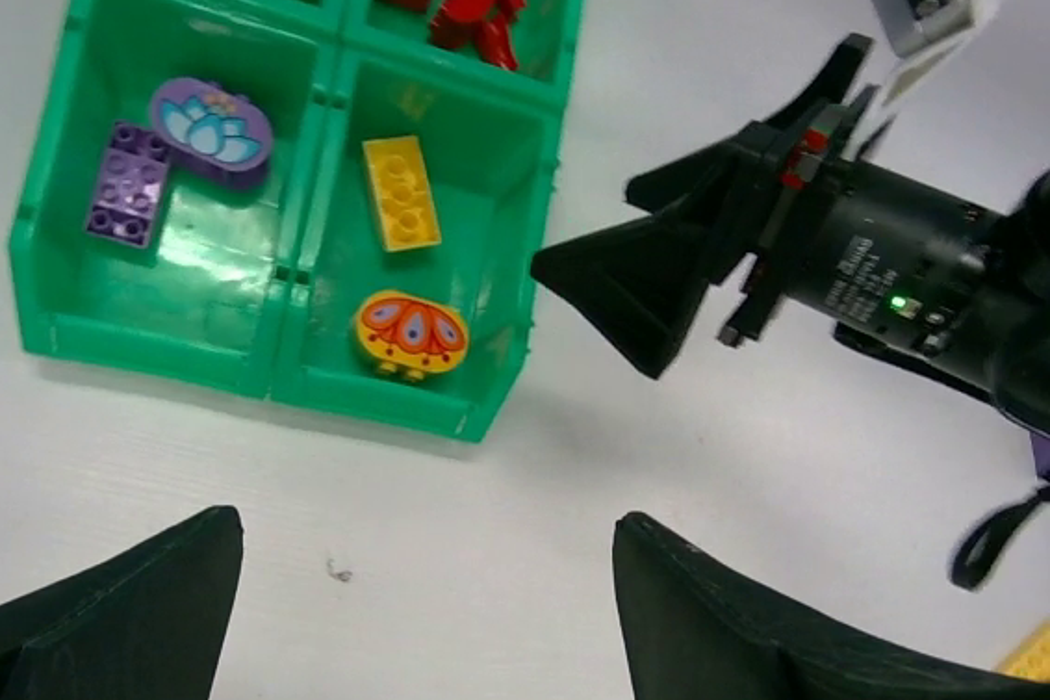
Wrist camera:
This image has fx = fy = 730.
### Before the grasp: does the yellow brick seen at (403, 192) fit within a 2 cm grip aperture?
no

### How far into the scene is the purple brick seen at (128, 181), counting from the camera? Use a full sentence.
The purple brick seen at (128, 181) has a depth from the camera of 37 cm.

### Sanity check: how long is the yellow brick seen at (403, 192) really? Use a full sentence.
Along its longest axis, the yellow brick seen at (403, 192) measures 6 cm.

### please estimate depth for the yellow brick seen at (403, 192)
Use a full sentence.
From where the picture was taken, the yellow brick seen at (403, 192) is about 41 cm away.

